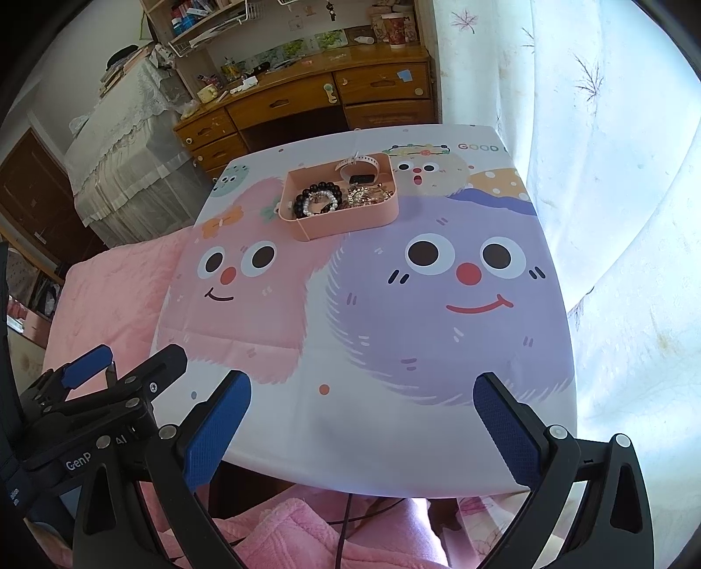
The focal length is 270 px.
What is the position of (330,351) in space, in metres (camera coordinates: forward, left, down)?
(0.318, 0.039, 0.061)

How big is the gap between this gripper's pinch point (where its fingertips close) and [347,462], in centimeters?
19.3

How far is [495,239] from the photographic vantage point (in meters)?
0.34

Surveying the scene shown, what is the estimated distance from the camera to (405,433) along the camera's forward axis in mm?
262

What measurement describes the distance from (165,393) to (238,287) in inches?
8.98

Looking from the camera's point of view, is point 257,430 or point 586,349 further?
point 257,430

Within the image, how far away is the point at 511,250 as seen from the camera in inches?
12.82

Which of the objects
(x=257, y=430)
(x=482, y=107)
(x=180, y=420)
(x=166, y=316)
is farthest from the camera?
(x=482, y=107)

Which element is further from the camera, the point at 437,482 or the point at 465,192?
the point at 465,192

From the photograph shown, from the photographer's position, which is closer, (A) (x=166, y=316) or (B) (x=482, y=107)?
(A) (x=166, y=316)

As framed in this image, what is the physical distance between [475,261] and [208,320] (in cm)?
40.6

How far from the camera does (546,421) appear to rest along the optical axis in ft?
0.75

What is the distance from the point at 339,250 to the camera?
380 millimetres

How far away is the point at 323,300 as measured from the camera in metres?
0.35

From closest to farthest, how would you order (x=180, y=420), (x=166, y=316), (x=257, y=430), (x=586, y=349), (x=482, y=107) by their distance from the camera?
(x=586, y=349), (x=257, y=430), (x=180, y=420), (x=166, y=316), (x=482, y=107)

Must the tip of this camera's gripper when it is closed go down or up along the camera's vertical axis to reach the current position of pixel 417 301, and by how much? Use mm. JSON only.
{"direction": "up", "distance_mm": 35}

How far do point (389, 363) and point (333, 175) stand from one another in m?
0.33

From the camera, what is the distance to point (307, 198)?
434 mm

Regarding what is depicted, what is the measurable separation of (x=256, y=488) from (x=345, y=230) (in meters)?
1.06

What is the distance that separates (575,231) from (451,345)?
213 mm

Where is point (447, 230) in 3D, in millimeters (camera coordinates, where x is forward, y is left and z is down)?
(360, -121, -101)

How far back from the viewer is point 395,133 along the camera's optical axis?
1.616 feet

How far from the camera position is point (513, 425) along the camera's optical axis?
73mm

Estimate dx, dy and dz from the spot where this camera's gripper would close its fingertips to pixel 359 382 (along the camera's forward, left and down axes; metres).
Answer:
(0.167, 0.005, 0.057)

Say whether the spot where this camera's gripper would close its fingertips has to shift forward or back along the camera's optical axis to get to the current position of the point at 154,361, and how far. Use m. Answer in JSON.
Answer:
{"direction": "back", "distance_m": 0.021}

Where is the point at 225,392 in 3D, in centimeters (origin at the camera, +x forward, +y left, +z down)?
(8.8, 5.2, 3.5)

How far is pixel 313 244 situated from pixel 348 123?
32.34 inches
